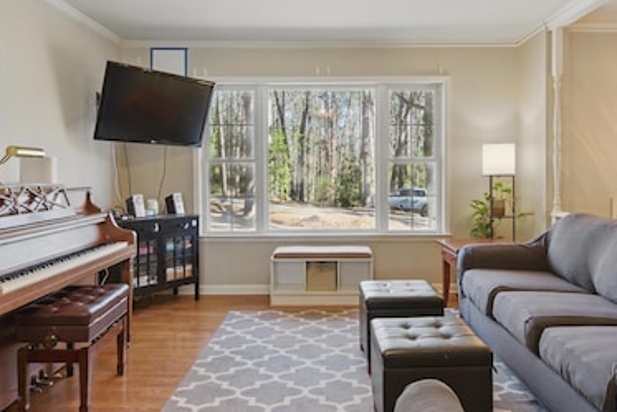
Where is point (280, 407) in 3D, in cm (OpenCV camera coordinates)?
(-14, 105, 273)

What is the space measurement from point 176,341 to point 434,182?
116 inches

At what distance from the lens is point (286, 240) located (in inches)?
205

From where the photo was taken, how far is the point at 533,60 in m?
4.74

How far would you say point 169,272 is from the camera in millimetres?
4760

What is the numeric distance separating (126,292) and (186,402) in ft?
2.60

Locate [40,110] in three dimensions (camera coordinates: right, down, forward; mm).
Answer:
(-1938, -700, 3770)

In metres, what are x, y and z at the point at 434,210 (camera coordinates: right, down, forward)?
(1.30, 0.05, 5.25)

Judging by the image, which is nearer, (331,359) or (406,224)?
(331,359)

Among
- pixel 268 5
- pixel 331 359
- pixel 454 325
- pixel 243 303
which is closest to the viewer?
pixel 454 325

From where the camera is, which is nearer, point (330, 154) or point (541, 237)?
point (541, 237)

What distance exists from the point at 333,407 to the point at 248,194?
294 centimetres

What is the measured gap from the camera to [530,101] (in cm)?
483

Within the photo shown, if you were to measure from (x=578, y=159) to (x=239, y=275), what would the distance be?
342 cm

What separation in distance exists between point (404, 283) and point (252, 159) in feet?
8.01

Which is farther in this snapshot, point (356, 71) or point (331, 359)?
point (356, 71)

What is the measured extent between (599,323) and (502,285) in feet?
2.63

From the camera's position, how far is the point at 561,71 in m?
4.33

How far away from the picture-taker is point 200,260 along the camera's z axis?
521 centimetres

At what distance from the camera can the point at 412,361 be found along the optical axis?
2.21 meters

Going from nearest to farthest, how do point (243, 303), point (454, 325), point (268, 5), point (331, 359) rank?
point (454, 325)
point (331, 359)
point (268, 5)
point (243, 303)

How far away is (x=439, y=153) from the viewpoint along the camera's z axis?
5.19 meters

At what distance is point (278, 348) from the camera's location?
3.63 m
